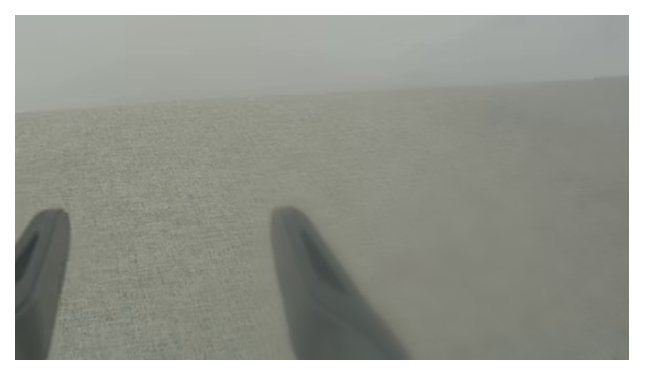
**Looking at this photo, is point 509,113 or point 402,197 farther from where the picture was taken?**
Point 509,113

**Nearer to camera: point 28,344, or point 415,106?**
Point 28,344

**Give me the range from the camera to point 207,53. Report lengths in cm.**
57 cm

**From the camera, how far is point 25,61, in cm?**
49 cm

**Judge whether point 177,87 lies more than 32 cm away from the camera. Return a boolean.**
True

